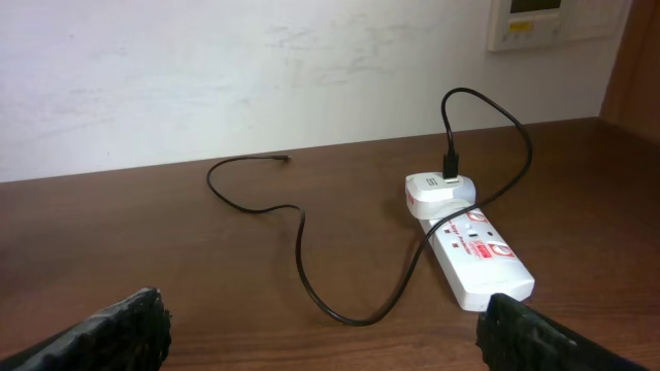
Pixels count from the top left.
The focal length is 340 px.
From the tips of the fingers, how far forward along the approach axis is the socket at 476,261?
approximately 174 mm
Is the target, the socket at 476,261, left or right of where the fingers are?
right
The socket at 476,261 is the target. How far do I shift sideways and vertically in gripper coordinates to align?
134 mm right, then 117 mm down
